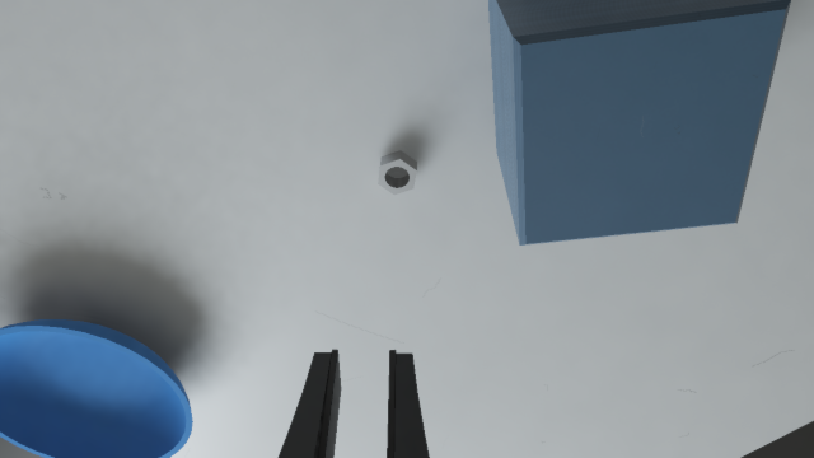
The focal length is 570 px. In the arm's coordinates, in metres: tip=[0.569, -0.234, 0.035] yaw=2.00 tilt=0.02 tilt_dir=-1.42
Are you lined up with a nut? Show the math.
Nut: pixel (402, 182)
Going straight down, the gripper lands at: (387, 125)
Offset right in the picture ~ 0.005 m
Offset up in the picture ~ -0.020 m
Picture right, in the arm's axes = (cos(yaw), sin(yaw)) = (cos(2.00), sin(2.00)) = (-0.416, 0.909)
Picture up, in the arm's axes = (-sin(yaw), cos(yaw)) = (-0.909, -0.416)
Move = offset right * picture right + offset up * picture up = 0.005 * (-0.416, 0.909) + (-0.020) * (-0.909, -0.416) = (0.016, 0.013) m
Target = tip + move = (0.569, -0.234) + (0.016, 0.013) = (0.585, -0.221) m
Distance to move = sqrt(0.016**2 + 0.013**2) = 0.021 m
Lined up (within 0.02 m)? 0.021 >= 0.02, so no
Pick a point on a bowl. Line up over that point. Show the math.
Bowl: pixel (88, 393)
Going straight down, the gripper lands at: (387, 125)
Offset right in the picture ~ -0.145 m
Offset up in the picture ~ -0.142 m
Picture right, in the arm's axes = (cos(yaw), sin(yaw)) = (cos(2.00), sin(2.00)) = (-0.416, 0.909)
Picture up, in the arm's axes = (-sin(yaw), cos(yaw)) = (-0.909, -0.416)
Move = offset right * picture right + offset up * picture up = -0.145 * (-0.416, 0.909) + (-0.142) * (-0.909, -0.416) = (0.189, -0.073) m
Target = tip + move = (0.569, -0.234) + (0.189, -0.073) = (0.758, -0.307) m
Distance to move = sqrt(0.189**2 + (-0.073)**2) = 0.203 m
Lined up to begin with (within 0.02 m)? 0.203 >= 0.02, so no
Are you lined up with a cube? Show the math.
Cube: pixel (628, 111)
Going straight down, the gripper lands at: (387, 125)
Offset right in the picture ~ 0.058 m
Offset up in the picture ~ 0.032 m
Picture right, in the arm's axes = (cos(yaw), sin(yaw)) = (cos(2.00), sin(2.00)) = (-0.416, 0.909)
Picture up, in the arm's axes = (-sin(yaw), cos(yaw)) = (-0.909, -0.416)
Move = offset right * picture right + offset up * picture up = 0.058 * (-0.416, 0.909) + 0.032 * (-0.909, -0.416) = (-0.053, 0.039) m
Target = tip + move = (0.569, -0.234) + (-0.053, 0.039) = (0.516, -0.195) m
Distance to move = sqrt((-0.053)**2 + 0.039**2) = 0.066 m
Lined up (within 0.02 m)? 0.066 >= 0.02, so no
